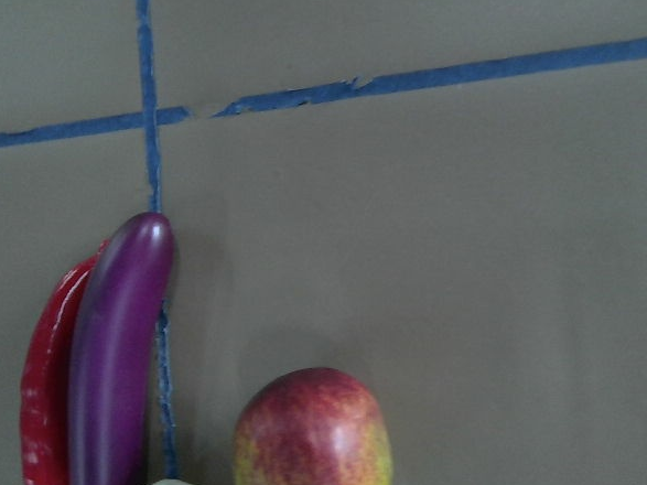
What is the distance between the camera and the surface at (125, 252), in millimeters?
about 281 mm
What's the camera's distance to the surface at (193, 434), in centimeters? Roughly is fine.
about 31 cm
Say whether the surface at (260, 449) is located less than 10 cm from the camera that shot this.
no
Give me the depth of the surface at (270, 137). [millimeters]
about 298 mm
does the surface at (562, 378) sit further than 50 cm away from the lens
no
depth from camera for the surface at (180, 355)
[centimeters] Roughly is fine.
about 31 cm
